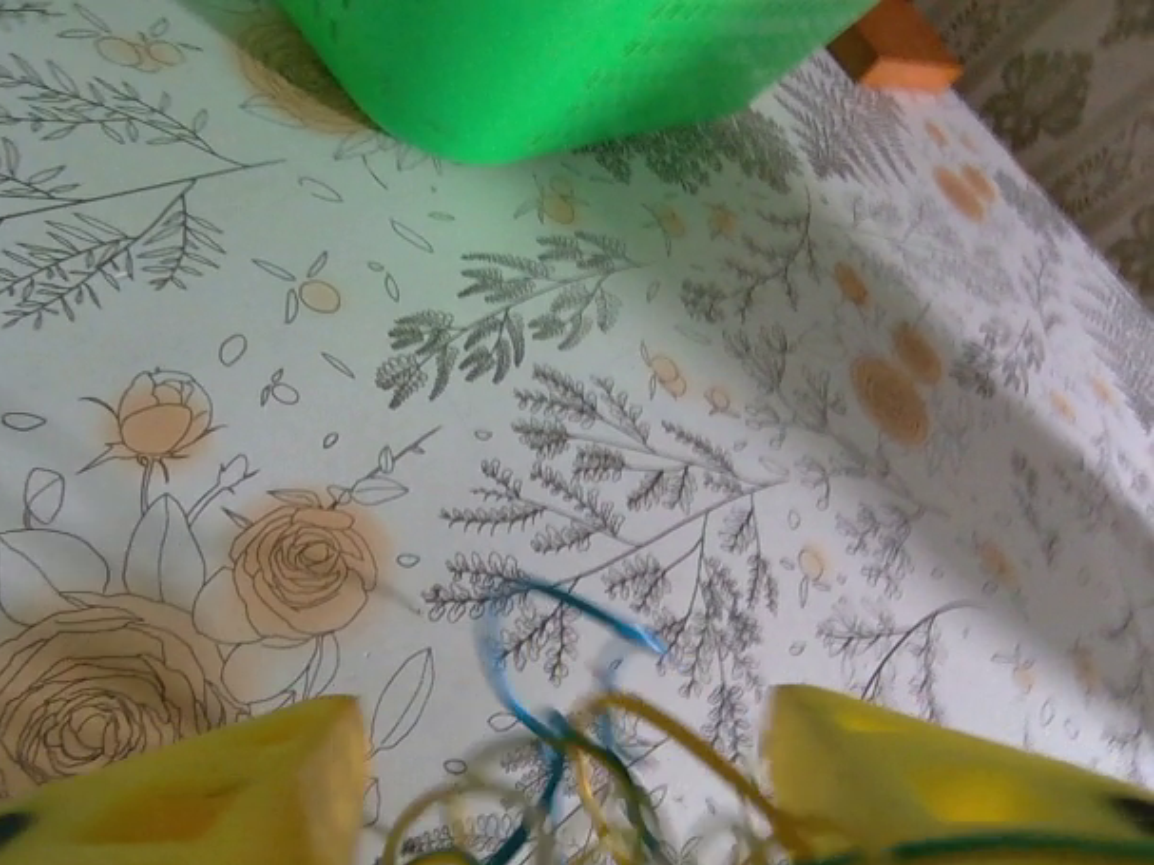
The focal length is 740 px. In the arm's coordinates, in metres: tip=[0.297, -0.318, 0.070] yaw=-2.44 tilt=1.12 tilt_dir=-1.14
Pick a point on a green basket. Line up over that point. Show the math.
Green basket: at (476, 80)
Going straight down, the gripper lands at: (429, 794)
Error right in the picture ≈ -0.018 m (measured parallel to the ground, though from here the point appears right of the landing spot)
Error up in the picture ≈ 0.149 m
Picture right, in the arm's axes = (cos(yaw), sin(yaw)) = (cos(-2.44), sin(-2.44)) = (-0.764, -0.645)
Picture up, in the arm's axes = (-sin(yaw), cos(yaw)) = (0.645, -0.764)
Move = error right × picture right + error up × picture up = -0.018 × (-0.764, -0.645) + 0.149 × (0.645, -0.764) = (0.110, -0.102) m
New position = tip + move = (0.297, -0.318) + (0.110, -0.102) = (0.407, -0.420) m
Distance to move = √(0.110² + (-0.102)²) = 0.150 m
Lined up to begin with (within 0.02 m)? 0.150 ≥ 0.02, so no
